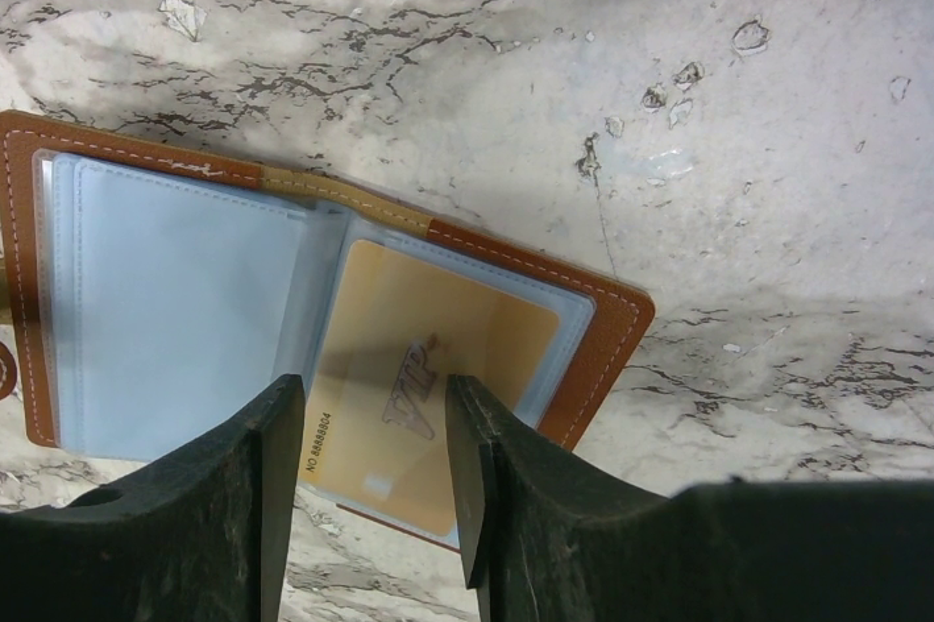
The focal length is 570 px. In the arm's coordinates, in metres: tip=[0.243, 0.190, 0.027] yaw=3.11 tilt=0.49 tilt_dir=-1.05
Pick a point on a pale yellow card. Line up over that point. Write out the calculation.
Pale yellow card: pixel (423, 326)
Spot straight below the gripper: (383, 371)
Error right in the picture: about 0.011 m
Error up in the picture: about 0.014 m
Picture right, in the arm's axes = (cos(yaw), sin(yaw)) = (cos(3.11), sin(3.11)) = (-1.000, 0.032)
Picture up, in the arm's axes = (-sin(yaw), cos(yaw)) = (-0.032, -1.000)
Move = error right * picture right + error up * picture up = 0.011 * (-1.000, 0.032) + 0.014 * (-0.032, -1.000) = (-0.011, -0.014) m
New position = tip + move = (0.243, 0.190) + (-0.011, -0.014) = (0.232, 0.176) m
Length of the move = sqrt((-0.011)^2 + (-0.014)^2) = 0.018 m
Lined up before the move (within 0.02 m)? 0.018 < 0.02, so yes
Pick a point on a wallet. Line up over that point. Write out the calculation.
Wallet: pixel (206, 273)
Spot straight below the gripper: (383, 371)
Error right in the picture: about -0.044 m
Error up in the picture: about 0.028 m
Picture right, in the arm's axes = (cos(yaw), sin(yaw)) = (cos(3.11), sin(3.11)) = (-1.000, 0.032)
Picture up, in the arm's axes = (-sin(yaw), cos(yaw)) = (-0.032, -1.000)
Move = error right * picture right + error up * picture up = -0.044 * (-1.000, 0.032) + 0.028 * (-0.032, -1.000) = (0.043, -0.029) m
New position = tip + move = (0.243, 0.190) + (0.043, -0.029) = (0.286, 0.161) m
Length of the move = sqrt(0.043^2 + (-0.029)^2) = 0.052 m
Lined up before the move (within 0.02 m)? 0.052 >= 0.02, so no
